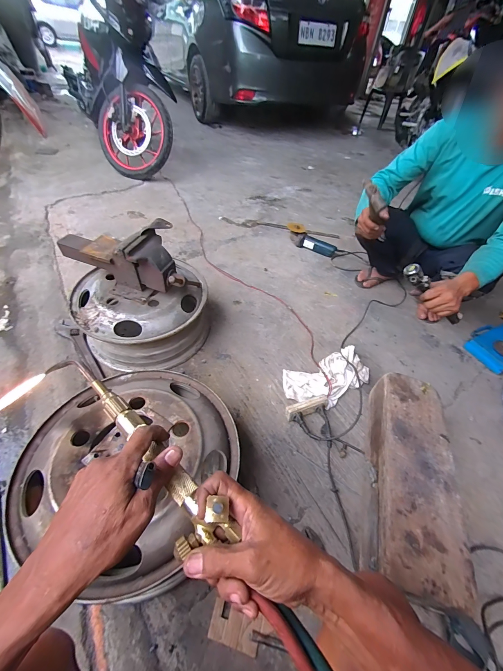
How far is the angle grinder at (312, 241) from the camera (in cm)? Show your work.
Edge pixels: (286, 226), (335, 257)
Actual size ≈ 31.2 cm
Size in pixels = √((335 - 286)² + (257 - 226)²) = 58 px
Focal length ≈ 270 px
Distance from the camera = focal length · actual size / size in pixels = 270 · 31.2 / 58 = 145.2 cm
